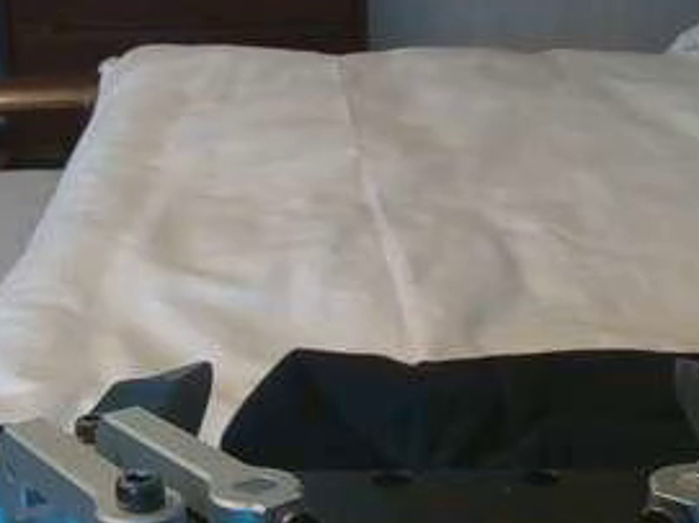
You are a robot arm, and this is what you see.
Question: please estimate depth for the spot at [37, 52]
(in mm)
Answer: approximately 3132 millimeters

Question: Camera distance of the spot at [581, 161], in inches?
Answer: approximately 39.9 inches

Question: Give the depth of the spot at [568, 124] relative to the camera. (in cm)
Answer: approximately 115.5 centimeters

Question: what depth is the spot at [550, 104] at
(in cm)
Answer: approximately 125.3 centimeters

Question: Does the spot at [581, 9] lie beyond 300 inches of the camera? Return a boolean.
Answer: false

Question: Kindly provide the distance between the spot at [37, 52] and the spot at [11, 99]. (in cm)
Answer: approximately 148.1 centimeters

